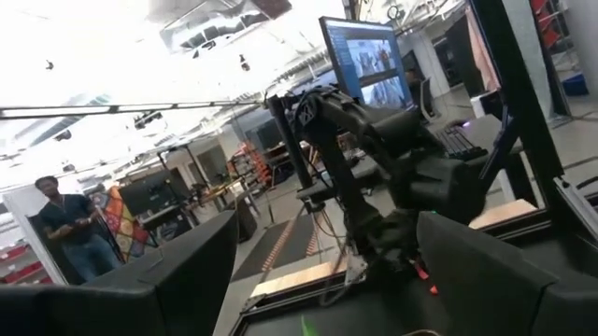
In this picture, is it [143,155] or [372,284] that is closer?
[372,284]

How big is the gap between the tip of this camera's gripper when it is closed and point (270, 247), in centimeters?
356.2

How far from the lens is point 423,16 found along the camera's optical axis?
4.54 meters

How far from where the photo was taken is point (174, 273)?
6.3cm

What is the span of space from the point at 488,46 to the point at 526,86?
93 mm

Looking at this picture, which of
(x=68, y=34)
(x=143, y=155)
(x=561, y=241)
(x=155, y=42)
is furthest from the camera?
(x=143, y=155)

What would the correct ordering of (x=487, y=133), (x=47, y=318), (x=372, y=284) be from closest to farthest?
(x=47, y=318)
(x=372, y=284)
(x=487, y=133)

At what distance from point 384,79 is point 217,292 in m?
1.23

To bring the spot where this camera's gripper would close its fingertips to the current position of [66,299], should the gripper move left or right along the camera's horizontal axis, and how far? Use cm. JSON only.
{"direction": "left", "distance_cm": 3.9}

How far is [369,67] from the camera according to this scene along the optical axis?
1098 millimetres

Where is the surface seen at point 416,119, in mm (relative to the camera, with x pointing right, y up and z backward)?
(152, 68, -401)

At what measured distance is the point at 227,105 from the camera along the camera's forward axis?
497.4 centimetres

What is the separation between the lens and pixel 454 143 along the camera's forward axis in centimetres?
107.6

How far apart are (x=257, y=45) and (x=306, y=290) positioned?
4.58 metres

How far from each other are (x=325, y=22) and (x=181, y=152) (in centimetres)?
443.0

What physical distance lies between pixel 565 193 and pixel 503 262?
600mm

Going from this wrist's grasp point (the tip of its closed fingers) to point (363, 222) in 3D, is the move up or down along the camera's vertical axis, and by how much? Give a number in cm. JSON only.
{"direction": "down", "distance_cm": 8.7}

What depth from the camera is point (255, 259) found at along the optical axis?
3.43 meters

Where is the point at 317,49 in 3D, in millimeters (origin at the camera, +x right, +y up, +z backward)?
(246, 1911, -4769)

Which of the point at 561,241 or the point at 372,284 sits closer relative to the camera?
the point at 561,241

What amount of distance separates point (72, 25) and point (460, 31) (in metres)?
5.06

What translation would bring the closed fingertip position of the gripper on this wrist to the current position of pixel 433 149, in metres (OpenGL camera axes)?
(0.159, 0.046, -0.278)

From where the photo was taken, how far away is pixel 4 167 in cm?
367.2

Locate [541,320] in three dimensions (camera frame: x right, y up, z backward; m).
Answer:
(0.047, -0.029, -0.059)

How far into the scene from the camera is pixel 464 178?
1.127 feet

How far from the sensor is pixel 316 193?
1157mm

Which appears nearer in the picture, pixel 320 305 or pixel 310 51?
pixel 320 305
